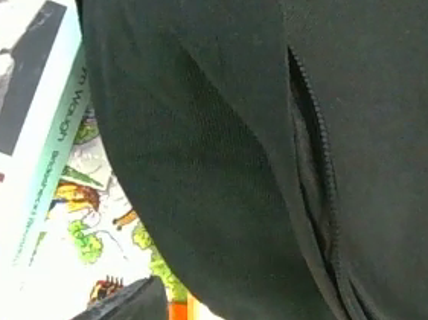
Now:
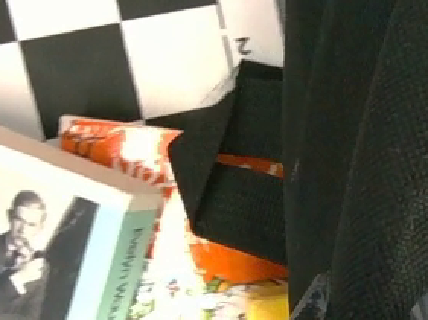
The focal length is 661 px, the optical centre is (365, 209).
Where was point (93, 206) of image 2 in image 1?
[62, 9]
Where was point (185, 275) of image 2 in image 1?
hidden
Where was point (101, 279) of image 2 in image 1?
[64, 75]
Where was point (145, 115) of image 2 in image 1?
out of view
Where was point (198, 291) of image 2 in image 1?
hidden
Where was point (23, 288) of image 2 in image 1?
out of view
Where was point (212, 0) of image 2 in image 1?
out of view
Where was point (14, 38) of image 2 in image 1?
out of view
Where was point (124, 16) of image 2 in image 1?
out of view
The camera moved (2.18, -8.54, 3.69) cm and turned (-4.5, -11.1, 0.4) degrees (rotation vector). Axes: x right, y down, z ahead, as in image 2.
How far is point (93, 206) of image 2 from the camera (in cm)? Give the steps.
Match in image 1: (62, 9)
Lens distortion: small
Without the rotation = (62, 9) rotated by (4.5, 11.1, -0.4) degrees = (199, -32)
Shift in y = -32 - 206 = -238 px
Pixels from centre = -32 - 209 = -241 px
Depth = (focal length * move down - pixels from centre * move ahead) / shift = (661 * (-8.54) - (-241) * 3.69) / (-238) = (-5644.94 - (-889.29)) / (-238) = -4755.65 / (-238) = 20.0 cm
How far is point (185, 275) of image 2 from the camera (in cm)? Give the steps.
Match in image 1: hidden, so can't triangulate
Depth by eye: about 23.6 cm
